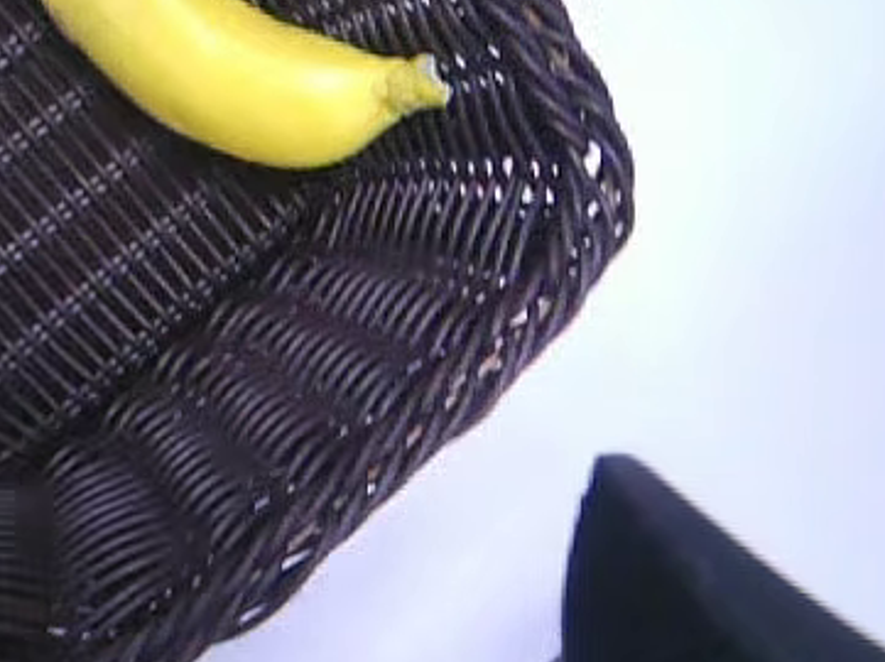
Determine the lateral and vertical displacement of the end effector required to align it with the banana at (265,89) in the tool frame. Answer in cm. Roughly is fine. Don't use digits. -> Zero centimetres left, then one centimetre up.
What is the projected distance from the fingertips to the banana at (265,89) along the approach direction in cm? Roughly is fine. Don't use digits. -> Sixteen centimetres.
